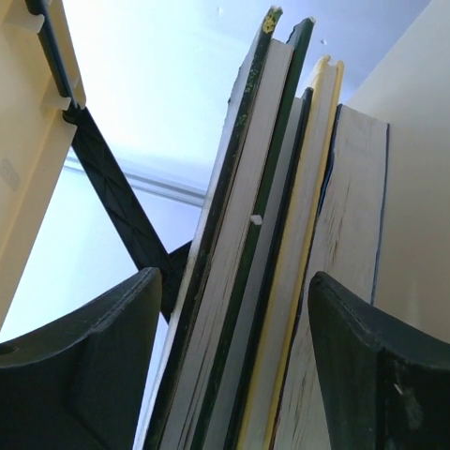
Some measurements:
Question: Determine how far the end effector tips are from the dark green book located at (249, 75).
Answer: 71 millimeters

